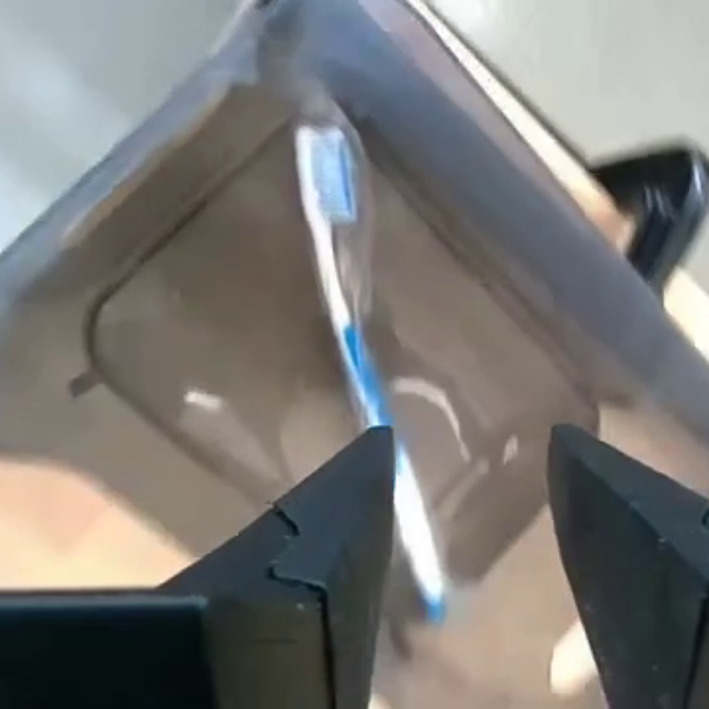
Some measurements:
> Which side of the frame, left or right, is free of the grey bin at (152, 375)? Return JSON.
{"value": "right"}
> If the hand sits mid-frame, which side of it, right or left, has less room to spare because of the grey bin at (152, 375)? Return JSON.
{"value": "left"}
